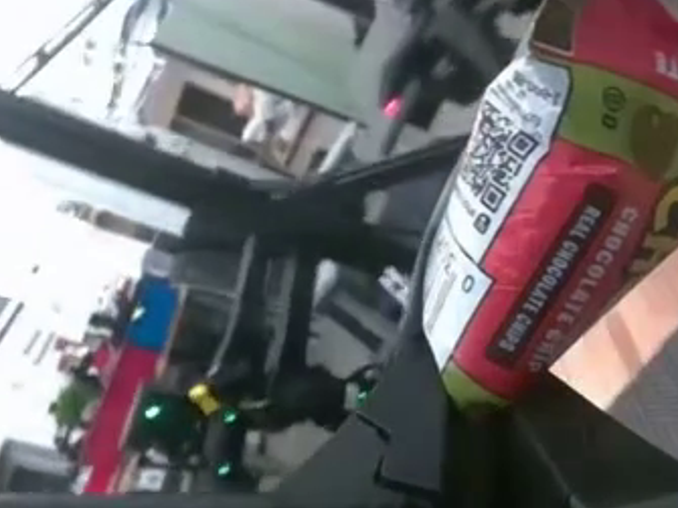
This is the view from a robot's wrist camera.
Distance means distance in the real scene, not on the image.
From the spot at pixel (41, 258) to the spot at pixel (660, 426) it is 435.4 centimetres.
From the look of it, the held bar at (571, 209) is 7.3 centimetres from the camera.
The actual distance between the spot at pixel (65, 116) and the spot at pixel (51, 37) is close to 393.7 centimetres.
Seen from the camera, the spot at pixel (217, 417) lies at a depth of 74.2 centimetres.
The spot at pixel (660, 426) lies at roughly 39.0 centimetres from the camera.
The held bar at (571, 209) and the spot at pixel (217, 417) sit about 71.2 centimetres from each other.
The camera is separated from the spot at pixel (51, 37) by 402.8 centimetres.
